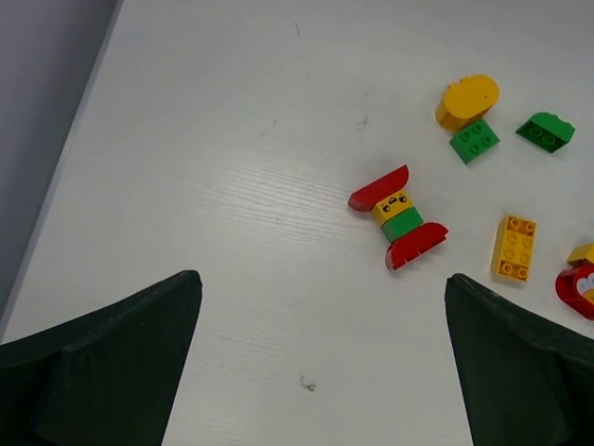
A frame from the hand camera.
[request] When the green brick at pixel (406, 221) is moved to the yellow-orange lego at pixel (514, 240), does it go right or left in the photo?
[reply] right
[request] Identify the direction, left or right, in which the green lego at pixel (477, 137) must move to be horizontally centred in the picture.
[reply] left
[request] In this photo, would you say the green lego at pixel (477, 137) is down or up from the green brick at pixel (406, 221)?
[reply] up
